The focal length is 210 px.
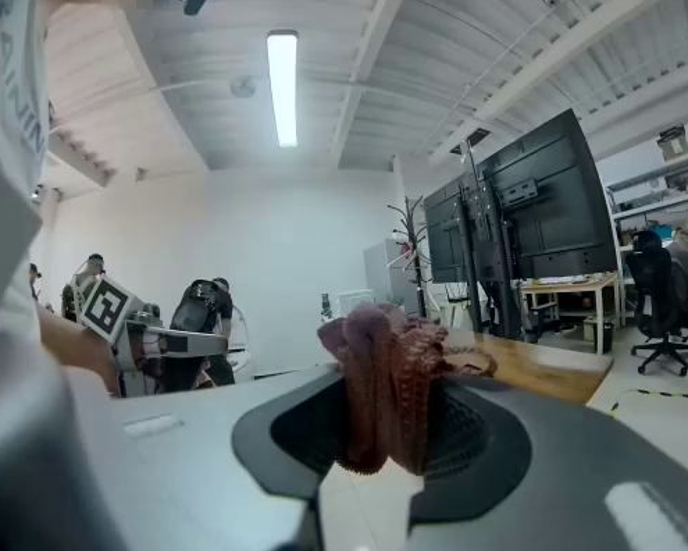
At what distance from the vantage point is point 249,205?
2.521 meters

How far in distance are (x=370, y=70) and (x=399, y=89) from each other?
51.9 cm

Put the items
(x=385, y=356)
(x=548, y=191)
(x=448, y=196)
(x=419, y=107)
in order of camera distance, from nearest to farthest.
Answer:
(x=385, y=356) < (x=548, y=191) < (x=448, y=196) < (x=419, y=107)

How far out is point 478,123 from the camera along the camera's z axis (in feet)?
5.761

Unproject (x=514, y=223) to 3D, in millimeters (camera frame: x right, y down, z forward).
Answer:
(814, -248, 784)

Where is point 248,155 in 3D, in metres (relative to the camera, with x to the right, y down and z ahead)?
(-1.290, -1.513, 2.436)

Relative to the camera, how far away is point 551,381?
0.371 m

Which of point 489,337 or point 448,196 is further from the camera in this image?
point 448,196

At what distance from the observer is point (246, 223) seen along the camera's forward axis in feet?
8.181

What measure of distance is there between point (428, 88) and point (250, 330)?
3.248 metres

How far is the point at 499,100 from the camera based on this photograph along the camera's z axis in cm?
137.9

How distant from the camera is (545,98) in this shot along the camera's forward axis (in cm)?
119.6

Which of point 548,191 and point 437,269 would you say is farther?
point 437,269

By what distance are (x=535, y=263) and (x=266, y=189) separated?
2.849m

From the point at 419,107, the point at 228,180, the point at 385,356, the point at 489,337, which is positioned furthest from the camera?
the point at 228,180

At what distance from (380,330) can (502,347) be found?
910 mm

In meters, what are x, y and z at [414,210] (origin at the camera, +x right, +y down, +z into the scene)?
(0.983, -0.918, 2.755)

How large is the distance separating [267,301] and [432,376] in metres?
2.566

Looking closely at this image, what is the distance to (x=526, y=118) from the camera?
1.607 meters

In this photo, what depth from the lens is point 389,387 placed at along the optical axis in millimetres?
90

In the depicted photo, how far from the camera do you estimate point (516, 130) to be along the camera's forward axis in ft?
6.029

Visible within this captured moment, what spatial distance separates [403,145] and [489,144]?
131.5 cm

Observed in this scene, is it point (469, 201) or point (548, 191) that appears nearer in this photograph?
point (548, 191)
